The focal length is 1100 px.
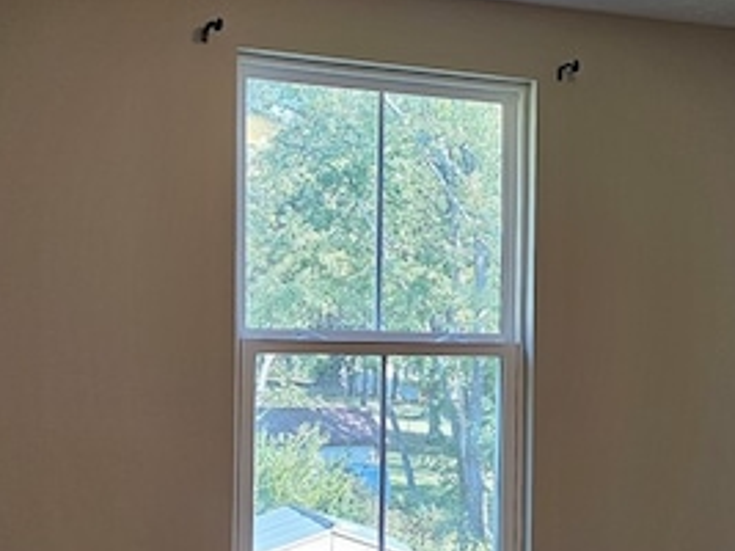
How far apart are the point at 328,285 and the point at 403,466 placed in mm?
537

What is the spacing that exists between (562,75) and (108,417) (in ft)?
5.07

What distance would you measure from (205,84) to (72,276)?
58 cm

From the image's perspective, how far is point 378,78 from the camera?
3024 mm

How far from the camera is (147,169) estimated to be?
9.10ft

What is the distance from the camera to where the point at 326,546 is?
292cm

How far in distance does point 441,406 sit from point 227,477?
63 cm

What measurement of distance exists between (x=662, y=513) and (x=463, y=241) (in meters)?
1.00

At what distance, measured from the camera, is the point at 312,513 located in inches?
114

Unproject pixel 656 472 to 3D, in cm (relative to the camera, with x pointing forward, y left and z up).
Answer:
(314, -85, -58)

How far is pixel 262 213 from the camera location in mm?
2909

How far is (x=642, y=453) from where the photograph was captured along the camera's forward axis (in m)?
3.13

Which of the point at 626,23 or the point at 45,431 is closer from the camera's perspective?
the point at 45,431

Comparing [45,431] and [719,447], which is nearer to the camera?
[45,431]

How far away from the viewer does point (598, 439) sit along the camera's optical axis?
3094 millimetres

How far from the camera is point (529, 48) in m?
3.10

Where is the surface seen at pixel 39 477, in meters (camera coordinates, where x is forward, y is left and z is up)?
(2.66, 0.78, -0.49)

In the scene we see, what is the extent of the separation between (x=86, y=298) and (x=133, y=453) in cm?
39

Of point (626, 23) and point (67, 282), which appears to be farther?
point (626, 23)

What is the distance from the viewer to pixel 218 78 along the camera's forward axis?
284 centimetres

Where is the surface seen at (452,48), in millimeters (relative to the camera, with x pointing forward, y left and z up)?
(3040, -239, 617)
